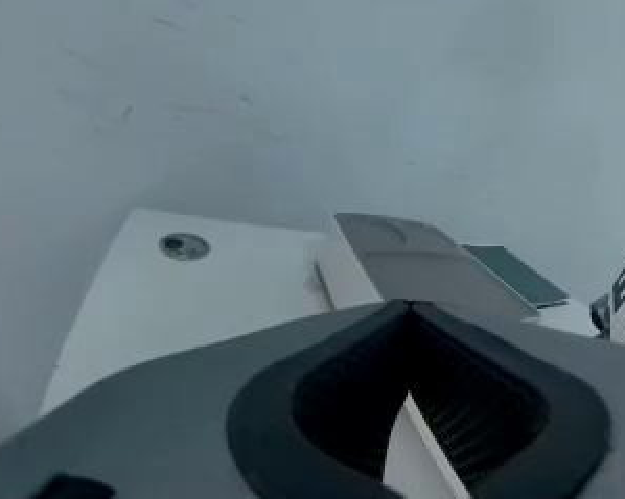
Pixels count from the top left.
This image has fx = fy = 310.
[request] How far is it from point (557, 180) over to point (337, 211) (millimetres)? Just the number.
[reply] 638
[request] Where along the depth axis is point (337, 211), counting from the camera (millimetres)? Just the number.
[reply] 975
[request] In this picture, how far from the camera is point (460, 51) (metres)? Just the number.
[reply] 0.642
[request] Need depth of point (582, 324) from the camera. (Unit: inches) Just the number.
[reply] 18.2
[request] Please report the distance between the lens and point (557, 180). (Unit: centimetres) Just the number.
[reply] 62.9
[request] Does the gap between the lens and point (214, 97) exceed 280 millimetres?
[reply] Yes.
